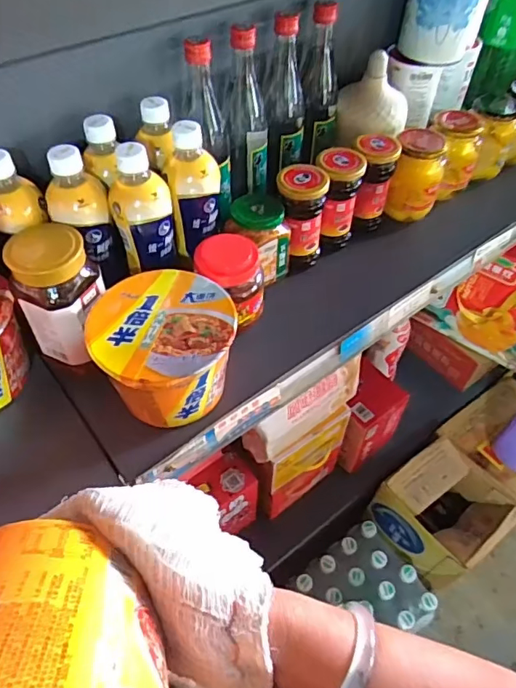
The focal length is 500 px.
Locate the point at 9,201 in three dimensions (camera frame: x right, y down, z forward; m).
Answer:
(-0.241, -0.138, 0.488)

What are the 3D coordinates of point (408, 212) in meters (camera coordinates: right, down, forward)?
(0.213, -0.186, 0.713)

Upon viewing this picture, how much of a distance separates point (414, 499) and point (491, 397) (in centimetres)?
34.5

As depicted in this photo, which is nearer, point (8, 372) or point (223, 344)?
point (223, 344)

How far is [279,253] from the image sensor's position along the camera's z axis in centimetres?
61.6

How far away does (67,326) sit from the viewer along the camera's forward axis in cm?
50.1

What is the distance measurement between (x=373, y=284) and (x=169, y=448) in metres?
0.486

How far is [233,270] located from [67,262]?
0.547ft

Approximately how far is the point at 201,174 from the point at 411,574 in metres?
0.867

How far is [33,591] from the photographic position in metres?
0.210

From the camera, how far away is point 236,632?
0.819ft

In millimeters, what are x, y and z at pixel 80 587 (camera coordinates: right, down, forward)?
(-78, 106, 220)

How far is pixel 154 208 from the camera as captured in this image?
20.22 inches

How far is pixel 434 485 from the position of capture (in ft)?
3.351

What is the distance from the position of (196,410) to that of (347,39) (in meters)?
0.529

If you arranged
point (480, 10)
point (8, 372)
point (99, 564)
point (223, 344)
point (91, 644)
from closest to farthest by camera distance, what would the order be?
point (91, 644)
point (99, 564)
point (223, 344)
point (8, 372)
point (480, 10)

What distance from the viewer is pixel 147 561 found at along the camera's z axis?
9.72 inches

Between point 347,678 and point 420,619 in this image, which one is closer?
point 347,678

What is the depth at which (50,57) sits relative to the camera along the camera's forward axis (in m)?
0.480

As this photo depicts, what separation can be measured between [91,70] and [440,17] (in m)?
0.425

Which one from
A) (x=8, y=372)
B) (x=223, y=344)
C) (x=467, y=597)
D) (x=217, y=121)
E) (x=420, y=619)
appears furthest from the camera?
(x=467, y=597)

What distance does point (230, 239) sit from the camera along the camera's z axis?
0.537 meters
